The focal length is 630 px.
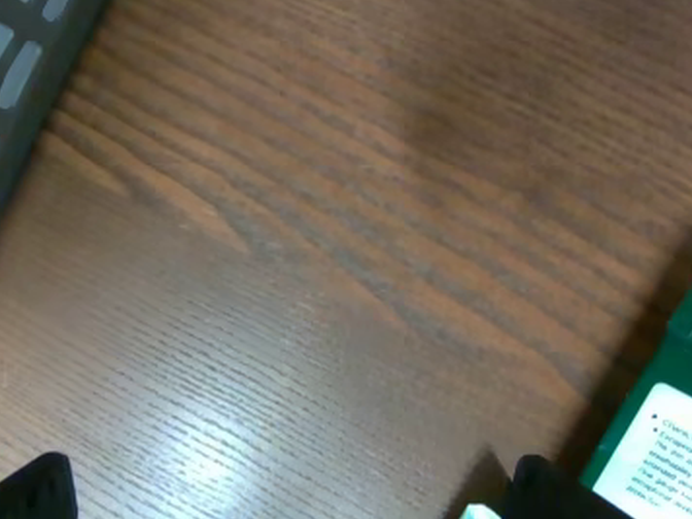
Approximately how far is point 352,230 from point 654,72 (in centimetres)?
13.3

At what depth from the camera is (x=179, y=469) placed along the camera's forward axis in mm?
275

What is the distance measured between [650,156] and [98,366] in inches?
9.78

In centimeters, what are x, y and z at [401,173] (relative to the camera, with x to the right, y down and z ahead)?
(2.2, -3.5, 26.6)

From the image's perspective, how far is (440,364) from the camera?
0.877ft

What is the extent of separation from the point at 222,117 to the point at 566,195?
146 mm

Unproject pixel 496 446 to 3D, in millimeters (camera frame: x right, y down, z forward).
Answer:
(61, 77, 267)

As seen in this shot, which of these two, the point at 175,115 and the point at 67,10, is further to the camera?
the point at 175,115

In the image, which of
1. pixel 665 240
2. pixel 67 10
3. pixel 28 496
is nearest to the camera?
pixel 28 496

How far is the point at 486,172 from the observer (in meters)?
0.265

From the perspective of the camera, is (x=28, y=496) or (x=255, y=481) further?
(x=255, y=481)

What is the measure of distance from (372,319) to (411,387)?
0.033m

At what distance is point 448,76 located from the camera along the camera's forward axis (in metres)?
0.265

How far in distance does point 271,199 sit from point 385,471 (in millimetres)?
125

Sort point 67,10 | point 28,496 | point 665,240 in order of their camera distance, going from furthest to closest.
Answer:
point 665,240
point 67,10
point 28,496

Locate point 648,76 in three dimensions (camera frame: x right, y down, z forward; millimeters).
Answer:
(118, -72, 261)

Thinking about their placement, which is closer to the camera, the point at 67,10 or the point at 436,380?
the point at 67,10

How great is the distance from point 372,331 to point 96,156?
0.473 ft

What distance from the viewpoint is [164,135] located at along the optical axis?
271mm

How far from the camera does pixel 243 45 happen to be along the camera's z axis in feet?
0.882

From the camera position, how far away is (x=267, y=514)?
273mm

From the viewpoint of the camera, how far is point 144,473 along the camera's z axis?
276 millimetres

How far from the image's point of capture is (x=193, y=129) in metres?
0.271
